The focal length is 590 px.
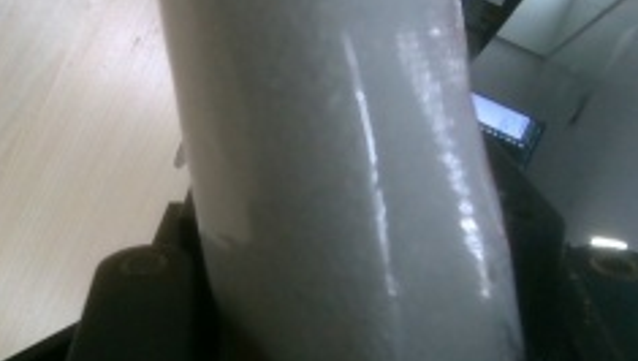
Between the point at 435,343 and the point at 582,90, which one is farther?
the point at 582,90

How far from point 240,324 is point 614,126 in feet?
14.384

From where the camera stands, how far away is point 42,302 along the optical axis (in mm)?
413

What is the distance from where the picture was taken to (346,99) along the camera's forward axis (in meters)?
0.066

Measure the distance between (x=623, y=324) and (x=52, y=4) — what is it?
27.0 centimetres

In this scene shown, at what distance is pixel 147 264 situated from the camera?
76 millimetres

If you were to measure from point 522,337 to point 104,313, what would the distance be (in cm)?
5.0

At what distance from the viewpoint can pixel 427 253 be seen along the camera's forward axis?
69mm

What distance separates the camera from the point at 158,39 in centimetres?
39.0

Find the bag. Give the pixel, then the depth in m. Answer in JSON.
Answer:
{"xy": [340, 107], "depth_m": 0.066}

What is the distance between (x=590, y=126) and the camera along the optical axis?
4.170m

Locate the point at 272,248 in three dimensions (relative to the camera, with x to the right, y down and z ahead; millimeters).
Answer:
(-5, 8, 68)

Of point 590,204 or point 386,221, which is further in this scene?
point 590,204

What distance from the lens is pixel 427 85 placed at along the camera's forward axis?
2.73 inches

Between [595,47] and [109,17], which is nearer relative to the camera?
[109,17]

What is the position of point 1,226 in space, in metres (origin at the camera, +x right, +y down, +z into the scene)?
(-0.171, 0.025, 0.312)

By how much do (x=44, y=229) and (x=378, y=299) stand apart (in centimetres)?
34.9

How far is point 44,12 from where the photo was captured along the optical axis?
0.261 metres
